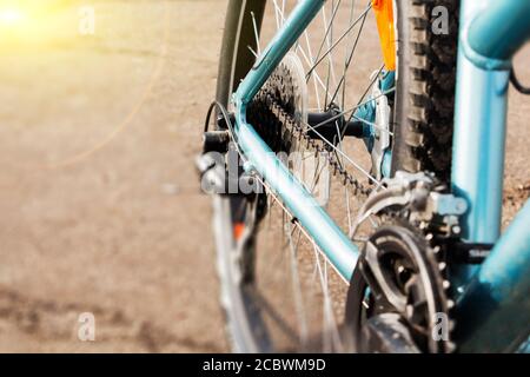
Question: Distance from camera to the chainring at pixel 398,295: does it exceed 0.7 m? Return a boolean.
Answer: True

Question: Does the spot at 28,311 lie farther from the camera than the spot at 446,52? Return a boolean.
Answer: True

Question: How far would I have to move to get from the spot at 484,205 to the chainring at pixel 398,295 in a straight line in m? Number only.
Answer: 0.16

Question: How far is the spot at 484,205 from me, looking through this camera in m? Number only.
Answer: 1.44

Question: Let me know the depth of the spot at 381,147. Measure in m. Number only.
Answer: 1.90

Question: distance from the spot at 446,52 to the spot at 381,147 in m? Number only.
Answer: 0.32

